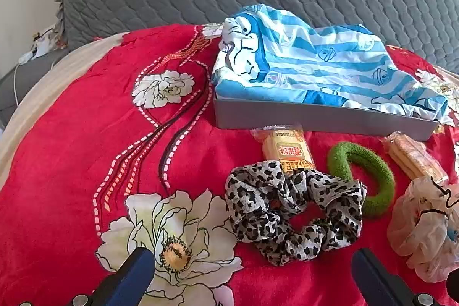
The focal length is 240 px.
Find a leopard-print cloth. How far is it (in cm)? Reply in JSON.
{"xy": [263, 197], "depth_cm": 16.8}
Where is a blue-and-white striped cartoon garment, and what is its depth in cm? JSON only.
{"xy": [272, 55], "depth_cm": 34.0}
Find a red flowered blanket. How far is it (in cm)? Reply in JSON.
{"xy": [128, 162], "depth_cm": 20.4}
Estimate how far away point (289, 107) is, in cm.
24.8
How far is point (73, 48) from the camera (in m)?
0.44
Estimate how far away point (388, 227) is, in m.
0.19
